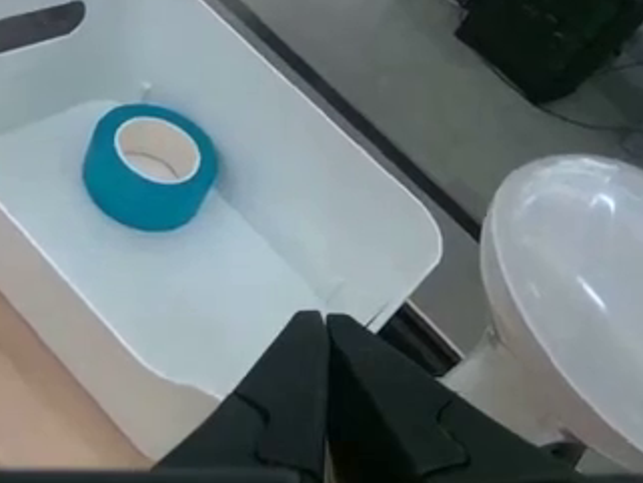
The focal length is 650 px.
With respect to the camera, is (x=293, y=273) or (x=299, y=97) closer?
(x=299, y=97)

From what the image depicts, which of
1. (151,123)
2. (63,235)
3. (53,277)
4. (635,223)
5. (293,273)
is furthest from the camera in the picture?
(293,273)

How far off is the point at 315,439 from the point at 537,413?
0.437 ft

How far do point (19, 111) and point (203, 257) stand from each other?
11.3cm

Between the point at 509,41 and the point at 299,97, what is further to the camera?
the point at 509,41

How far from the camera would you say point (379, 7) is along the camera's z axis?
2.52m

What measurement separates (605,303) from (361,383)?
0.10 m

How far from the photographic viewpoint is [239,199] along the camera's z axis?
13.26 inches

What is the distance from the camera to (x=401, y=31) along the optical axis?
8.144ft

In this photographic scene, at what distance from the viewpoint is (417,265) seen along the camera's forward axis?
275 mm

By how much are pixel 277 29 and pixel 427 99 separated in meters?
0.57

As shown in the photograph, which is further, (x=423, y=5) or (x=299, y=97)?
(x=423, y=5)

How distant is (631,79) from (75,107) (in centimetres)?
333.9

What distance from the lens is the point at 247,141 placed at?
319 mm

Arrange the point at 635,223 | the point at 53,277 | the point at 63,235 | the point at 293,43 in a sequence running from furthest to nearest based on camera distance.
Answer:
the point at 293,43, the point at 63,235, the point at 53,277, the point at 635,223

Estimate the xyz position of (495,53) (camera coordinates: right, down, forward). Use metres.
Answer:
(0.675, -0.739, 2.609)

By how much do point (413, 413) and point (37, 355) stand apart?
0.722 feet

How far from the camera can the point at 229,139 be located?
32.3 cm

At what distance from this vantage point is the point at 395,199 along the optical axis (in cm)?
28.7

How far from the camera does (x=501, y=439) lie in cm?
6.7

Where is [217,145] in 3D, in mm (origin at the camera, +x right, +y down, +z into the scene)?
(-54, -49, 330)

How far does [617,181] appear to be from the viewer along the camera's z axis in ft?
0.60

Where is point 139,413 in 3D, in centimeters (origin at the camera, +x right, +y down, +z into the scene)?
(-6.6, 6.2, 23.1)
